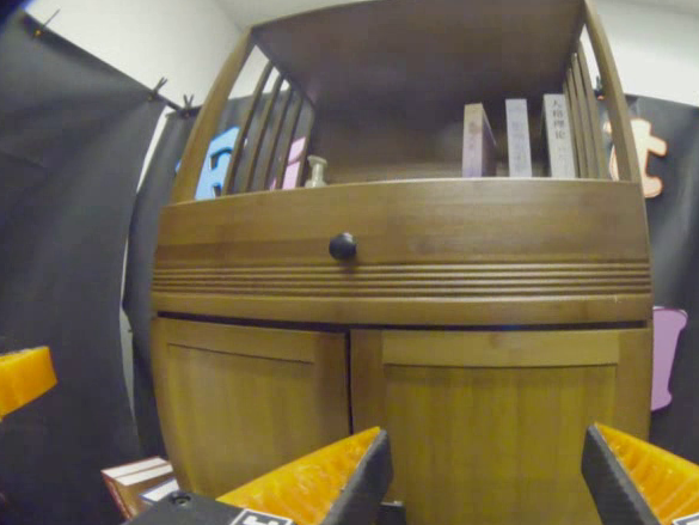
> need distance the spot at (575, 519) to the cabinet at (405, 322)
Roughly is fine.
0.27 metres.
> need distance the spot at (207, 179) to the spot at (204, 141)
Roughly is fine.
0.46 metres.
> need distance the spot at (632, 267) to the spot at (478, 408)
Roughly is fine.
0.19 metres.
